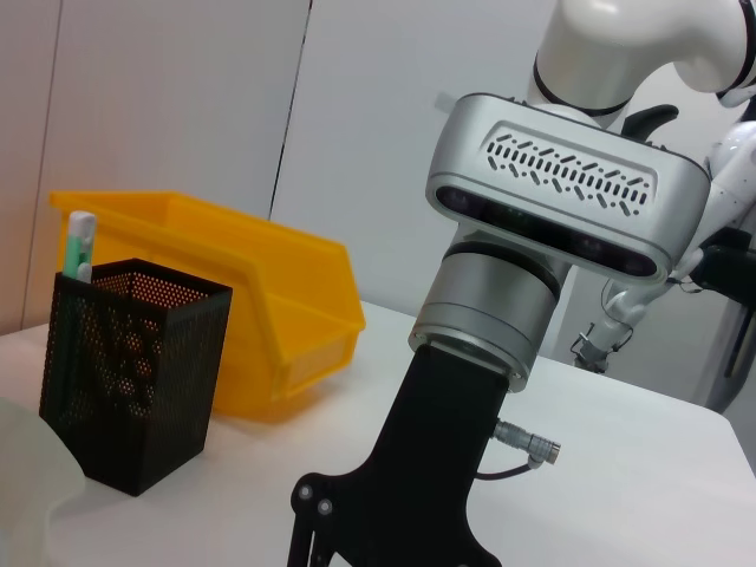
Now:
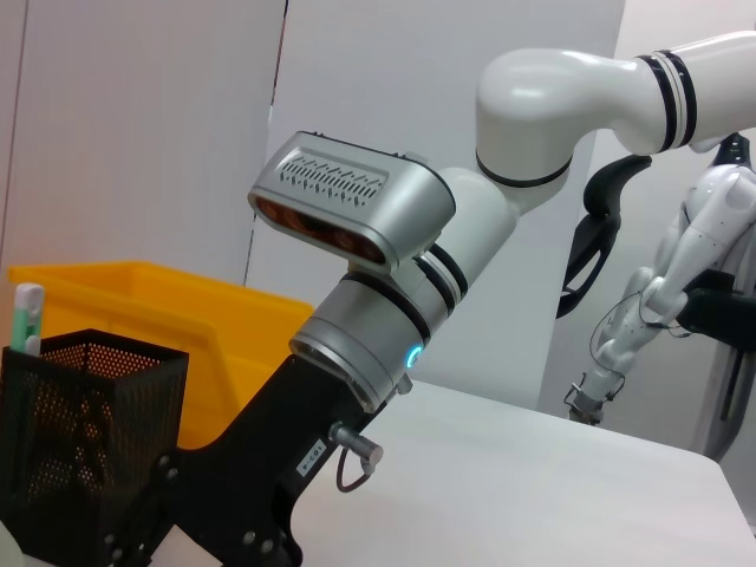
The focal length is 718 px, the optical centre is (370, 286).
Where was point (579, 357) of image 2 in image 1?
[588, 308]
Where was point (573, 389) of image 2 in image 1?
[580, 338]
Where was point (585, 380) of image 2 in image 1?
[592, 330]
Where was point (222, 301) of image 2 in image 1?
[255, 237]
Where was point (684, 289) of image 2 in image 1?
[700, 246]
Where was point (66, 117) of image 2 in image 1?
[106, 41]
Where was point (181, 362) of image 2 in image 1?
[225, 296]
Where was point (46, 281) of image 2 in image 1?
[88, 208]
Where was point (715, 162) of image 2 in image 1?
[742, 118]
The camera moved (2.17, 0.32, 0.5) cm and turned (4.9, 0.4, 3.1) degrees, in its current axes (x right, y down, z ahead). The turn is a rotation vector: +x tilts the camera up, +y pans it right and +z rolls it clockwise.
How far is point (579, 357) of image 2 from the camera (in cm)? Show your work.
Match in image 1: (588, 308)
Lens distortion: small
With the camera's turn undone = (588, 308) rotated by (-4.9, -0.4, -3.1) degrees = (586, 358)
Parallax in x = 586 - 579 = 7 px, too small to triangulate
Estimated depth ≈ 247.7 cm
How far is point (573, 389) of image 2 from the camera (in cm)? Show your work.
Match in image 1: (580, 338)
Lens distortion: small
With the camera's turn undone = (580, 338) rotated by (-4.9, -0.4, -3.1) degrees = (581, 389)
Parallax in x = 581 - 573 = 8 px, too small to triangulate
Estimated depth ≈ 200.2 cm
